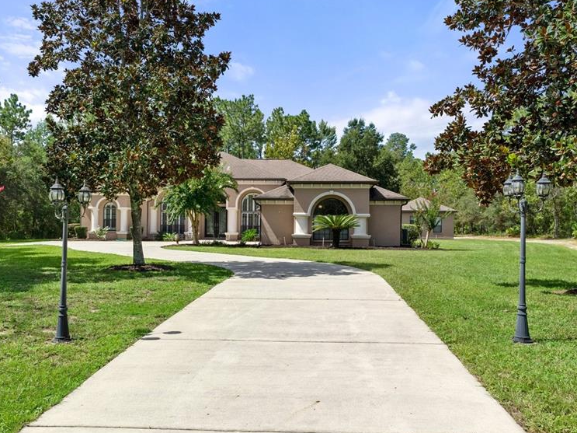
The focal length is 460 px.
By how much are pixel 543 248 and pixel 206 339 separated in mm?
26145

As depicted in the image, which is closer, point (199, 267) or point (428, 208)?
point (199, 267)

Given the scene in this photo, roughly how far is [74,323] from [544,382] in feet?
21.3

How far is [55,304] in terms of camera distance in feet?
27.6

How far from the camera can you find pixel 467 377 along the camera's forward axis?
4.86 m

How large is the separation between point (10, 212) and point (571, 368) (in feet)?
130

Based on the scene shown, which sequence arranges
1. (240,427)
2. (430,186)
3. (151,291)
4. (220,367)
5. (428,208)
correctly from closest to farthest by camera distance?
(240,427)
(220,367)
(151,291)
(428,208)
(430,186)

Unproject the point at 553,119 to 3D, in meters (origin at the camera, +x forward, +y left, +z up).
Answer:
(9.54, -5.49, 2.01)

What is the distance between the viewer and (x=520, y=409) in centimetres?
403

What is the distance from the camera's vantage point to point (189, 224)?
3439 centimetres

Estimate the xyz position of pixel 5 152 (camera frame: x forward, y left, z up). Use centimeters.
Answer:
(4309, 2635, 591)

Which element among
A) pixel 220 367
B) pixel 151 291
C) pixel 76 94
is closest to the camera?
pixel 220 367

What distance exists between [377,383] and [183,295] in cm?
603

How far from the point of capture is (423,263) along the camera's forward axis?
55.4 ft

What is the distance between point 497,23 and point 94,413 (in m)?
11.1

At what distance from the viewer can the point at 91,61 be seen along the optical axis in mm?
14698

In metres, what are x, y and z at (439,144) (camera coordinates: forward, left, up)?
(11.17, -3.68, 1.75)

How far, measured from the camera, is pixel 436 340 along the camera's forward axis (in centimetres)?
633

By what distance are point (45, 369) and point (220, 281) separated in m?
7.07

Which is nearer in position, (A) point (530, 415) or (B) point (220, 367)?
(A) point (530, 415)

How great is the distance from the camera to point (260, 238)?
1178 inches

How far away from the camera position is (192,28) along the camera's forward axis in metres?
14.6

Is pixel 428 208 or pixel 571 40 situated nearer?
pixel 571 40
